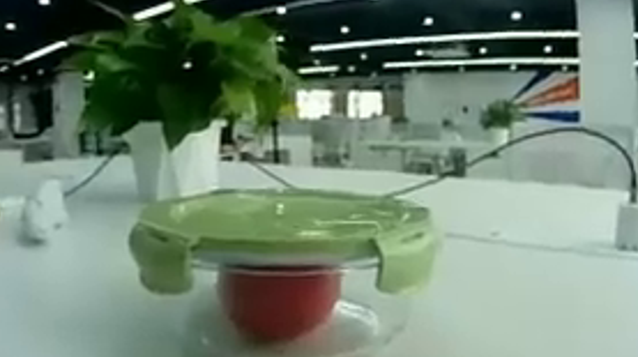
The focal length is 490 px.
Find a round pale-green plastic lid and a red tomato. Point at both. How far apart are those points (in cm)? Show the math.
Round pale-green plastic lid: pixel (369, 229), depth ~ 22.8 cm
Red tomato: pixel (272, 307), depth ~ 25.3 cm
Gap in the image plane ~ 6.5 cm
Depth gap = 25.3 - 22.8 = 2.5 cm
Distance = sqrt(gap in the image plane**2 + depth gap**2) = sqrt(6.5**2 + 2.5**2) = 7.0 cm
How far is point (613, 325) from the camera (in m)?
0.269
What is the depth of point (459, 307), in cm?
32.4
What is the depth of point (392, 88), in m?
5.430
